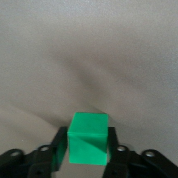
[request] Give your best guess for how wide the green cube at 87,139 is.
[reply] 3.3 centimeters
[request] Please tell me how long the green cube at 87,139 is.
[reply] 4.7 centimeters
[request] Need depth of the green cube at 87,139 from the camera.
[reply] 13.3 centimeters
